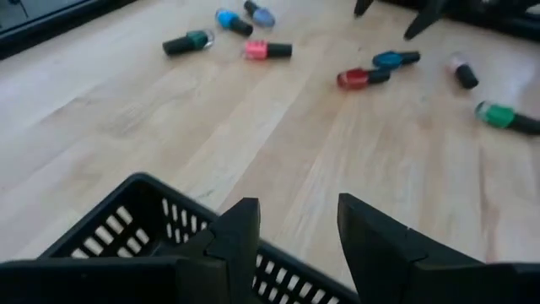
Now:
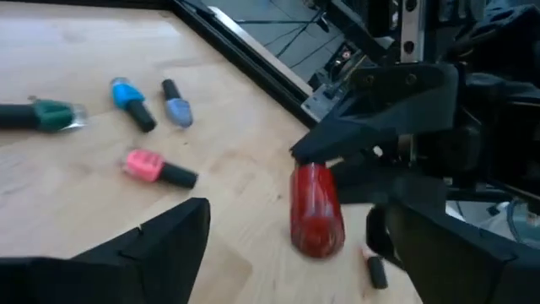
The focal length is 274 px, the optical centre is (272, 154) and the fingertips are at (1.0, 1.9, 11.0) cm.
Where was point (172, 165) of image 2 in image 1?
[273, 44]
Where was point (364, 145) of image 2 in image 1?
out of view
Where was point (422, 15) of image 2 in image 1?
out of view
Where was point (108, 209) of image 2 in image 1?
[245, 77]
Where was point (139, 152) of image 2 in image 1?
[249, 43]
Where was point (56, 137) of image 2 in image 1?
[203, 52]
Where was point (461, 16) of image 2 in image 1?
out of view
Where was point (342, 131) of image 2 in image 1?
out of view
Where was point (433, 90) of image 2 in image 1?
out of view
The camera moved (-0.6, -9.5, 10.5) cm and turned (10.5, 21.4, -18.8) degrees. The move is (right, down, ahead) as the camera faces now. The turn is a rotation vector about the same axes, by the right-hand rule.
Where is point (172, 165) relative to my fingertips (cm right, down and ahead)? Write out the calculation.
Match in image 1: (273, 44)
Lens distortion: small
Without the rotation = (273, 44) rotated by (-10.5, -21.4, 18.8) degrees = (199, 84)
Shift in y = 84 - 165 = -81 px
Pixels from centre = 84 - 154 = -70 px
Depth = (focal length * move down - pixels from centre * move ahead) / shift = (274 * (-9.5) - (-70) * 10.5) / (-81) = (-2603 - (-735)) / (-81) = -1868 / (-81) = 23.1 cm
Right of the camera = (x - centre x) * depth / focal length = (172 - 272) * 23.1 / 274 = -8.4 cm
Down from the camera = (y - centre y) * depth / focal length = (165 - 154) * 23.1 / 274 = 0.9 cm
Offset = (right, down, depth) - fingertips = (-8.4, 0.9, 23.1) - (1.0, 1.9, 11.0) = (-9.4, -1.0, 12.1) cm
Between the fingers? no
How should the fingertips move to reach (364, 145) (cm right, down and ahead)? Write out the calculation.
Match in image 1: out of view, so can't triangulate
Depth ≈ 12.4 cm
Right of the camera = (x - centre x) * depth / focal length = (364 - 272) * 12.4 / 274 = 4.2 cm
Down from the camera = (y - centre y) * depth / focal length = (145 - 154) * 12.4 / 274 = -0.4 cm
Offset = (right, down, depth) - fingertips = (4.2, -0.4, 12.4) - (1.0, 1.9, 11.0) = (3.2, -2.3, 1.4) cm
Between the fingers? no
